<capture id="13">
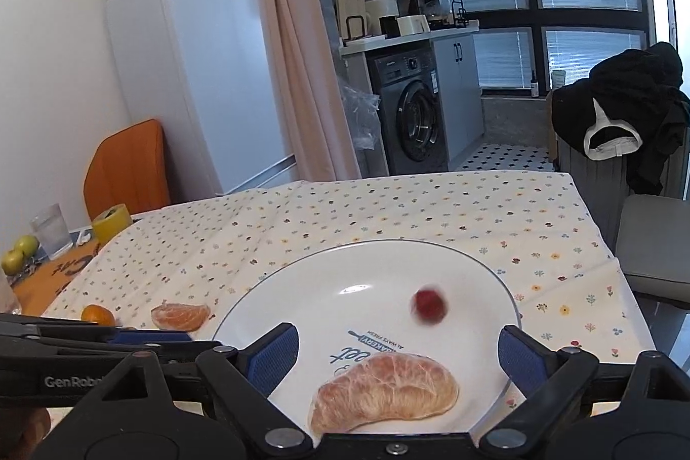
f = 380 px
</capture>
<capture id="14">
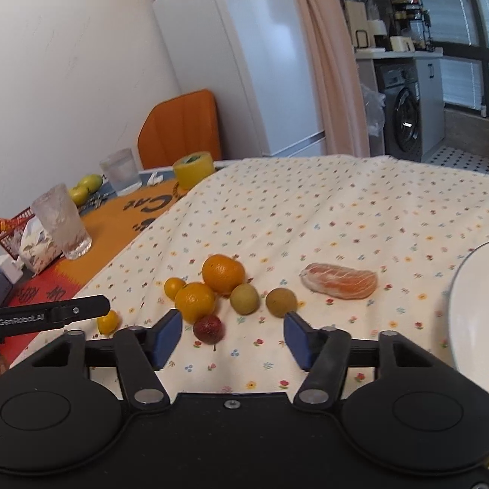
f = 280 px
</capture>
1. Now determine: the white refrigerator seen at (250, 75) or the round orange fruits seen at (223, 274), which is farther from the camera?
Farther: the white refrigerator
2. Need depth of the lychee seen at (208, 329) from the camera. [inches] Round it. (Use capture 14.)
I'd say 9 inches.
